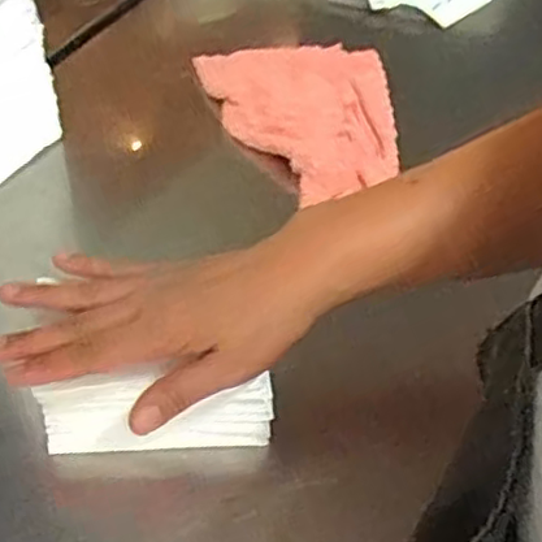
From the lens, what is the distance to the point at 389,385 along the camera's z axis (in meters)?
0.554

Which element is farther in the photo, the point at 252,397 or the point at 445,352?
the point at 445,352

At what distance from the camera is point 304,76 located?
0.706 m

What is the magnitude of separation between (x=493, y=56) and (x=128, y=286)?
0.703 meters

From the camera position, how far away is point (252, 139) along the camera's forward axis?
2.143 feet

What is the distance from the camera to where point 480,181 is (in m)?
0.412

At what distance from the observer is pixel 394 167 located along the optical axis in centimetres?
63.0

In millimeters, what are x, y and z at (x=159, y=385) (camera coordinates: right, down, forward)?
(-57, 58, 385)

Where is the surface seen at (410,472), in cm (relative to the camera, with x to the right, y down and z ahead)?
(9.2, 13.6, 52.7)

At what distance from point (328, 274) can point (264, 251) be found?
0.117 feet

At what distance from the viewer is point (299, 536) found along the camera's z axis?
1.349 ft

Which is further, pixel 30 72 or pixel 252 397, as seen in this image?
pixel 30 72

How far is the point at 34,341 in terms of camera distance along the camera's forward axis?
0.400m

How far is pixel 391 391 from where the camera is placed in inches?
21.75

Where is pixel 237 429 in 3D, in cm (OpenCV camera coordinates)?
(-2.0, 9.2, 44.1)

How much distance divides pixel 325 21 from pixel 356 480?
2.060 ft

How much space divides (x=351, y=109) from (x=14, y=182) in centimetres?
28.4

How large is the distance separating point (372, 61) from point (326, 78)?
6.3 cm

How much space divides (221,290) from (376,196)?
0.095m

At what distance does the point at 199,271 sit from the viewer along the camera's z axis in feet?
1.342
